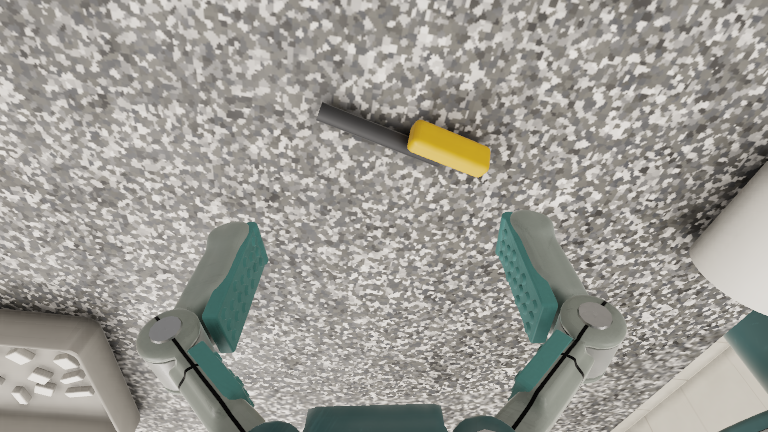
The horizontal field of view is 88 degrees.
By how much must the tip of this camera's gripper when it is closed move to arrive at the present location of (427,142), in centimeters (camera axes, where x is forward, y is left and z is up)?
(12.4, -2.8, 5.0)

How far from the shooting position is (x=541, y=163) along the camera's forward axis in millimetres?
278

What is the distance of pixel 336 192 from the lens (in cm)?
29.3

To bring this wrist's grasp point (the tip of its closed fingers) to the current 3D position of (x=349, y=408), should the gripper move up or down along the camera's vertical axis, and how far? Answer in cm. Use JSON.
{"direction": "down", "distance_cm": 2.5}

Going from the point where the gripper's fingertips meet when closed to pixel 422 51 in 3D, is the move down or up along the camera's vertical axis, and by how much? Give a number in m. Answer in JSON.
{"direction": "up", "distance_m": 0.101}

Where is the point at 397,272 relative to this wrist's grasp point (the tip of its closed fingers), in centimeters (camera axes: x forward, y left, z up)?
(22.6, -1.3, -4.3)

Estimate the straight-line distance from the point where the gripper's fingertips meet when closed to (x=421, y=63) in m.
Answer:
0.15

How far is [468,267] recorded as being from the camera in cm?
34.2

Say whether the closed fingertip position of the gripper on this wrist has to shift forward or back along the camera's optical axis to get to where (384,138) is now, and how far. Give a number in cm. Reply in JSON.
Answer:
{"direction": "forward", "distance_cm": 13.3}

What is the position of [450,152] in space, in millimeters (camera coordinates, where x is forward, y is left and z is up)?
(248, -41, 39)

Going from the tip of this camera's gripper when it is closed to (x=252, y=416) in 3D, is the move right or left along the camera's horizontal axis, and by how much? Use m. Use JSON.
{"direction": "left", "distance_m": 0.024}

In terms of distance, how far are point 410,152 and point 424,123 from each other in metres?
0.02

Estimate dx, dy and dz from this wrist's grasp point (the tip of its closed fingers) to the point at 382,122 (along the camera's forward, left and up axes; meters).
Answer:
(0.139, 0.000, 0.066)

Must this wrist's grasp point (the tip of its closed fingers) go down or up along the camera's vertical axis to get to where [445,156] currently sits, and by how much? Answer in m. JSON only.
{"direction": "up", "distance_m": 0.043}

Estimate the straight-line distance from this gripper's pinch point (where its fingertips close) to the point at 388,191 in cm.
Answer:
17.4

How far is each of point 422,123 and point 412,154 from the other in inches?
0.87

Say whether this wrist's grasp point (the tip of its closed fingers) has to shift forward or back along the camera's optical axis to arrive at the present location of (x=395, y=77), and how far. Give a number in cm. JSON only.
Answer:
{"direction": "forward", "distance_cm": 12.1}

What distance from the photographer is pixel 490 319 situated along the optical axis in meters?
0.39

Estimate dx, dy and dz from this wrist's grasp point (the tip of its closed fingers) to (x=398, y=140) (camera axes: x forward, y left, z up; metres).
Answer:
(0.135, -0.010, 0.054)

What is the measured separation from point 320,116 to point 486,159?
108mm
